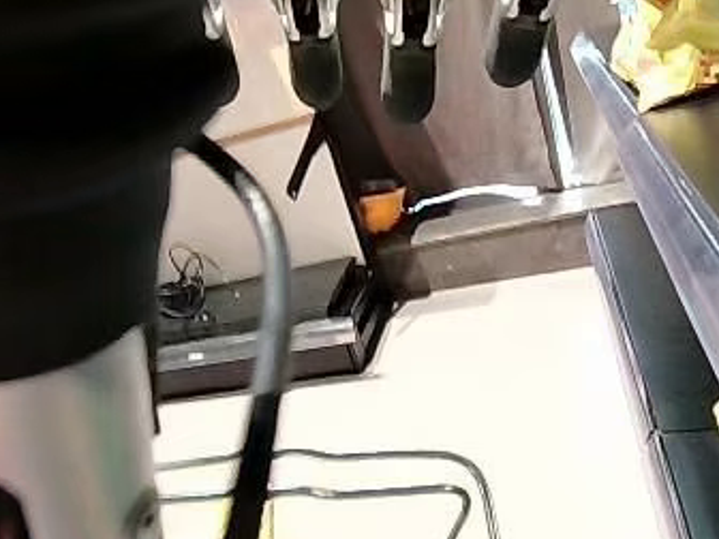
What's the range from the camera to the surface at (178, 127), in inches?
around 2.6 inches
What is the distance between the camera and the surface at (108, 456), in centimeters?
around 9.1 centimeters
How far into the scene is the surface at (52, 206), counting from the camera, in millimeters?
around 63 millimeters
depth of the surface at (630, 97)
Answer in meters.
around 0.628 meters
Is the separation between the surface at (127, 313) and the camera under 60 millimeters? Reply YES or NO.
NO
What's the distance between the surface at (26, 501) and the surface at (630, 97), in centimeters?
around 64.1 centimeters
